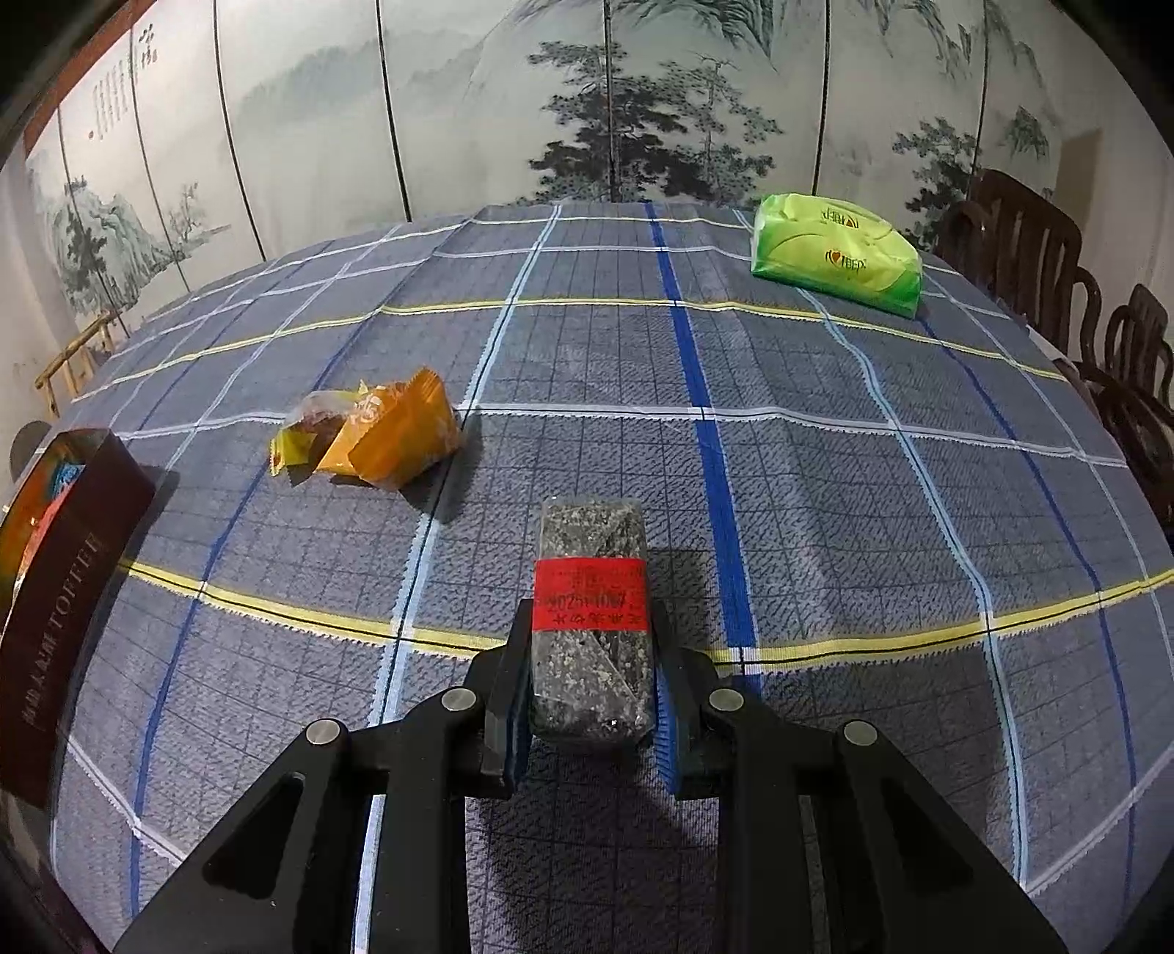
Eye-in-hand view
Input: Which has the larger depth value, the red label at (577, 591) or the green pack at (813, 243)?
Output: The green pack.
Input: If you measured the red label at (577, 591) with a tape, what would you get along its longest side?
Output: Around 1.0 in.
